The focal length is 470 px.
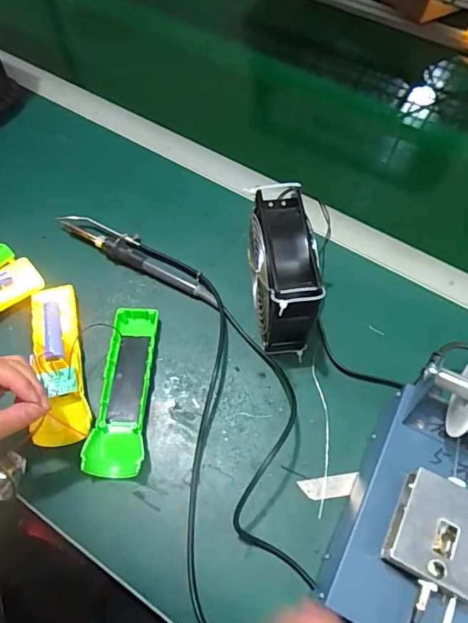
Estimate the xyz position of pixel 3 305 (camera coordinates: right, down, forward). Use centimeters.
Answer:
(-23.6, -0.6, 48.4)

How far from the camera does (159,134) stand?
61.1cm

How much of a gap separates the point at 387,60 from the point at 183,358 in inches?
23.56

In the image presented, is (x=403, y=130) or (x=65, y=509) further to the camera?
(x=403, y=130)

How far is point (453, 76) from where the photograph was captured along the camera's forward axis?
0.723 metres

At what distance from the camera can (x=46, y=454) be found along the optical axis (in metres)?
0.426

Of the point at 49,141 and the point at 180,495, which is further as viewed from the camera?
the point at 49,141

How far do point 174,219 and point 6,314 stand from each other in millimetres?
208

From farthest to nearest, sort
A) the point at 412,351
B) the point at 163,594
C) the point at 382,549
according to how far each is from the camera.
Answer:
the point at 412,351, the point at 163,594, the point at 382,549

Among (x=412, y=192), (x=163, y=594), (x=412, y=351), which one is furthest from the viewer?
(x=412, y=192)

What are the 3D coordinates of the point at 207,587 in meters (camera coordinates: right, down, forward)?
(-0.021, 0.221, 0.379)

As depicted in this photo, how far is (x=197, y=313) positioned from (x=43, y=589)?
0.300 m

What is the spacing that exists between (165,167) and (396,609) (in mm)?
510

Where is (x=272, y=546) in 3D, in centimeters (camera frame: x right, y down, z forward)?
(3.2, 19.5, 39.1)

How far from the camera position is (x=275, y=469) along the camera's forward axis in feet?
1.393

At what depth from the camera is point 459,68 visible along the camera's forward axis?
2.366 feet

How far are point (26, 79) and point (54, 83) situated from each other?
4.6 centimetres

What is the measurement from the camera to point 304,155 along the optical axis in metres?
0.959

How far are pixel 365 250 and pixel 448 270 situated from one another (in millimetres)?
92

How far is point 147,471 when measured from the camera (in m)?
0.423

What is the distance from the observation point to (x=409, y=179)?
2.883 feet

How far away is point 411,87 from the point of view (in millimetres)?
735
